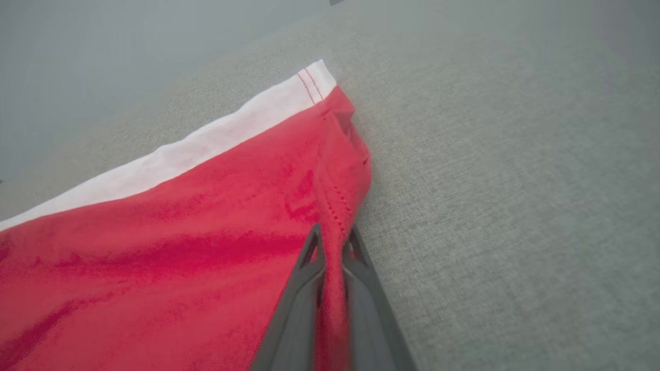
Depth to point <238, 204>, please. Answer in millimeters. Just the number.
123
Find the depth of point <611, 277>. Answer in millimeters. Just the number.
73
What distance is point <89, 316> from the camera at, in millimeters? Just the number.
111
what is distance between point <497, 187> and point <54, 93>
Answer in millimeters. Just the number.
785
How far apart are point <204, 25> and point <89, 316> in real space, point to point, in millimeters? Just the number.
558
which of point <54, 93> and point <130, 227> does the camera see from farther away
point <54, 93>
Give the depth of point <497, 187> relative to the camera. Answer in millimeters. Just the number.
98
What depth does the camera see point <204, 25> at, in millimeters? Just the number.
480
